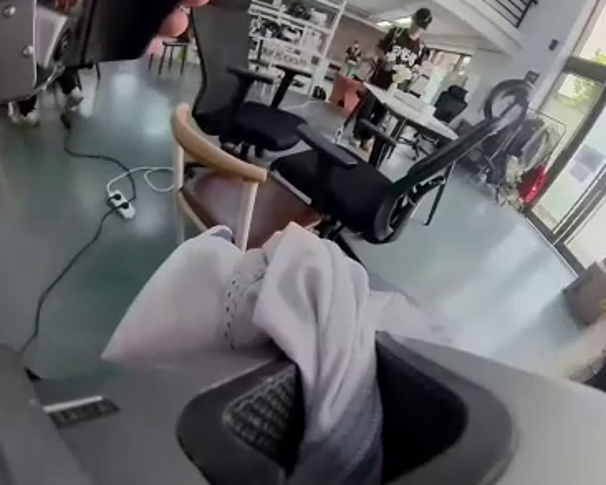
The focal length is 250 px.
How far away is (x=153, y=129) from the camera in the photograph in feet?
6.178

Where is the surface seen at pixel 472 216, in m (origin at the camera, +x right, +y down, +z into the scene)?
(1.964, -0.278, 2.465)

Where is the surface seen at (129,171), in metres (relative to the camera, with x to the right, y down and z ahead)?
(-1.120, -0.418, 1.456)

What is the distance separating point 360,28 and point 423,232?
7.313m

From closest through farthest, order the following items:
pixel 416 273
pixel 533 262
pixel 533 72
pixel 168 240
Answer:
pixel 168 240 → pixel 416 273 → pixel 533 262 → pixel 533 72

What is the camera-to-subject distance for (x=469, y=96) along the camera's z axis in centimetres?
386.3

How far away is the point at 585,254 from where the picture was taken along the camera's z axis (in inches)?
83.04

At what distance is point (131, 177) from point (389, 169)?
2.505 metres

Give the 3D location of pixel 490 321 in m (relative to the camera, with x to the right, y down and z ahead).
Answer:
(1.239, 0.582, 1.371)

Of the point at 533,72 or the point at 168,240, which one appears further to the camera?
the point at 533,72

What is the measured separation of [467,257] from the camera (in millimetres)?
1840

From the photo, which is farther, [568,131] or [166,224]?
[568,131]

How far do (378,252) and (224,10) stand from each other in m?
1.734

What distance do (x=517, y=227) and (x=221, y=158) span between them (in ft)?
12.486

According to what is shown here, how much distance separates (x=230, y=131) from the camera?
121.0cm

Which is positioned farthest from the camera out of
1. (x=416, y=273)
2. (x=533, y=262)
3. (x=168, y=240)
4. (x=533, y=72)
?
(x=533, y=72)

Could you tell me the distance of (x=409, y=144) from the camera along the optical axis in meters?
3.513

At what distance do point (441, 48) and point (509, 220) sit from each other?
566.0 centimetres

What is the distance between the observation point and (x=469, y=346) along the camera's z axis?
47.45 inches

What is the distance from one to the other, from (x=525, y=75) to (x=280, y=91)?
472.5 centimetres

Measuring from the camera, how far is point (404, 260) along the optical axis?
1615 mm

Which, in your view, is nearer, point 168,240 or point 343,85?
point 168,240

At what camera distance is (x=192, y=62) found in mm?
3780
